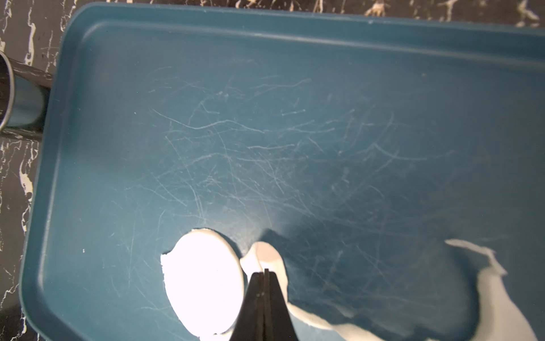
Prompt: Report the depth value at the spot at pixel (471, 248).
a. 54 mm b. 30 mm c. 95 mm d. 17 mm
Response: c

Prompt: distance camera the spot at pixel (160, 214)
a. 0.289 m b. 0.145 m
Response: b

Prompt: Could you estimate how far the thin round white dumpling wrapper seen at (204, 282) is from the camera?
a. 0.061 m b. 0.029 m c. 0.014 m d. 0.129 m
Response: d

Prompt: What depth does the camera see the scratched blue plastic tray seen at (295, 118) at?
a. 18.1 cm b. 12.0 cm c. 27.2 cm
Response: b

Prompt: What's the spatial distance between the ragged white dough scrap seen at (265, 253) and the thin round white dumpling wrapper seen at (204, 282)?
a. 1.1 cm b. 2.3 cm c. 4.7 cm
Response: c

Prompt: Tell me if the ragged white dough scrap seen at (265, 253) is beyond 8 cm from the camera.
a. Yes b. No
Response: a

